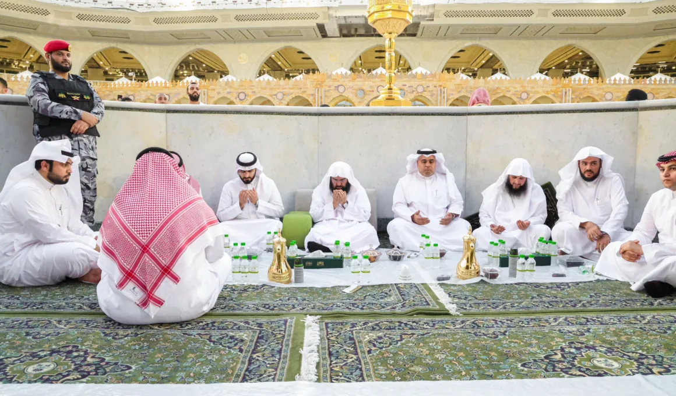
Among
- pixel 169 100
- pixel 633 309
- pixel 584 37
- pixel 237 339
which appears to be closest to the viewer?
pixel 237 339

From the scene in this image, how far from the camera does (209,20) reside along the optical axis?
543 inches

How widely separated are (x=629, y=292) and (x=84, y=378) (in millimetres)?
2638

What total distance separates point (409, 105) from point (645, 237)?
278 cm

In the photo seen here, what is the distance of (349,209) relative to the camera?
3906 mm

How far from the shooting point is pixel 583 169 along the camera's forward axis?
11.7 feet

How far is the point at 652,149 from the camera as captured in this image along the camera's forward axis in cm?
393

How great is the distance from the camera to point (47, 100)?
3.30 m

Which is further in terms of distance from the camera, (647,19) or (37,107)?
(647,19)

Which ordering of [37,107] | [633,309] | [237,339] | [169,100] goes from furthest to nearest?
[169,100] > [37,107] > [633,309] > [237,339]

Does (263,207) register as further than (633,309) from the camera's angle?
Yes

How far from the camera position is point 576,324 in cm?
201

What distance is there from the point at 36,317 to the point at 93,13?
1389 centimetres

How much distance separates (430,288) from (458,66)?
1790cm

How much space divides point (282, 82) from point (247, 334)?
9.91 m

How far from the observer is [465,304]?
2324 mm

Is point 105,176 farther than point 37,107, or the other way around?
point 105,176

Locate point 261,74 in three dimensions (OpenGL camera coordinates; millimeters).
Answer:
(-3306, 5358, -19984)

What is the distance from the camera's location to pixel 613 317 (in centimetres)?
210

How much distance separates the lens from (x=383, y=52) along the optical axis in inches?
693

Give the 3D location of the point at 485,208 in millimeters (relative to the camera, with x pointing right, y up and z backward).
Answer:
(1247, -86, -3881)

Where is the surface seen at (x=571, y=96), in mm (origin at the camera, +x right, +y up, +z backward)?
(5467, 2363, -10742)

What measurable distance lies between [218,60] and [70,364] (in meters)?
17.6
